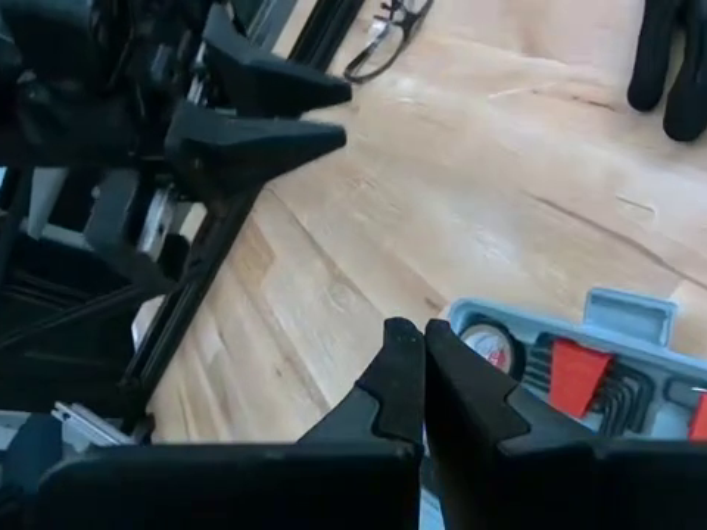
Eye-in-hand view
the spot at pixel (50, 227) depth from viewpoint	83.6 cm.
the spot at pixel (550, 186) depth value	29.1 cm.
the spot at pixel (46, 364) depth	60.0 cm.
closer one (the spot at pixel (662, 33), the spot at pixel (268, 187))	The spot at pixel (662, 33).
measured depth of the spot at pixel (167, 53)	23.8 cm.
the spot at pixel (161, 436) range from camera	61.0 cm.
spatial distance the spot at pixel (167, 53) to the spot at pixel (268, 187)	34.4 cm.
